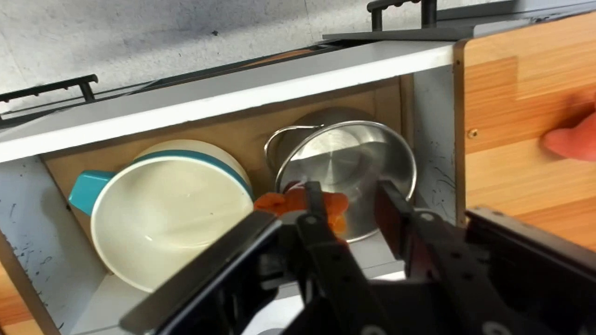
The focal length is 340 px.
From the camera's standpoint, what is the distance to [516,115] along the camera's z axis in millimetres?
233

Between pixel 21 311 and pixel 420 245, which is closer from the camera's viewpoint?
pixel 420 245

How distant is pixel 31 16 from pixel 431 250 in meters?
0.88

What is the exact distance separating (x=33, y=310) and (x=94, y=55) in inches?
24.61

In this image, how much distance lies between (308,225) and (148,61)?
735mm

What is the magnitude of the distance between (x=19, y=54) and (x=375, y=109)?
2.536 ft

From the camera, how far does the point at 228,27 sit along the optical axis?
2.374 feet

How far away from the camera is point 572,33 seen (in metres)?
0.22

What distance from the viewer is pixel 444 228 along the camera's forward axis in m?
0.12

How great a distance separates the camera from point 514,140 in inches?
9.36

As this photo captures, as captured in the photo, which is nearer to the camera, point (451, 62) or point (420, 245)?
point (420, 245)

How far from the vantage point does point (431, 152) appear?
0.949 ft

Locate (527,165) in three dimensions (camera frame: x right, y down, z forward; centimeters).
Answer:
(16.5, -0.1, 24.5)

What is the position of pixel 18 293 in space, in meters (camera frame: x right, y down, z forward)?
(-0.194, 0.088, 0.239)

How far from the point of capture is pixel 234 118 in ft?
0.98

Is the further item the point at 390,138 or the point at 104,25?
the point at 104,25

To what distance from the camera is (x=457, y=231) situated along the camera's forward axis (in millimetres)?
119

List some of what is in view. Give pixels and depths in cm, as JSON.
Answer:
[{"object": "steel pot", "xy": [368, 163], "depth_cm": 29.9}]
